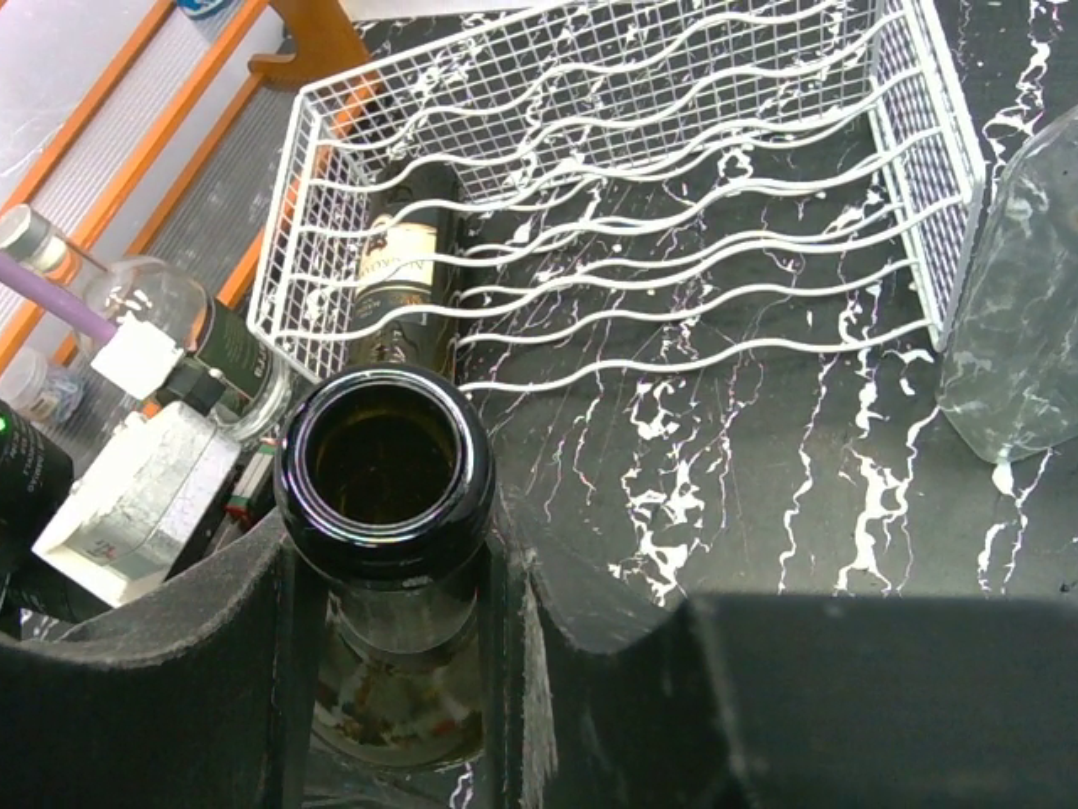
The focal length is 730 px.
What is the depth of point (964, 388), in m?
0.354
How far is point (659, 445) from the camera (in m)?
0.452
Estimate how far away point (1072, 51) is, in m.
0.454
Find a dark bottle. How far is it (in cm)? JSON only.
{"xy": [384, 476], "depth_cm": 12.7}
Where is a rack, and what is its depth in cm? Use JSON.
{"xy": [581, 101], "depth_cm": 60.8}
